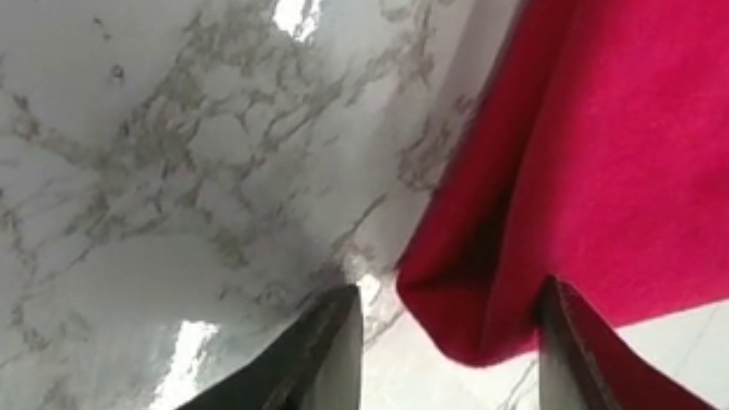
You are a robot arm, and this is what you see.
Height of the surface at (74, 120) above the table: 0 inches
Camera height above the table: 3 inches
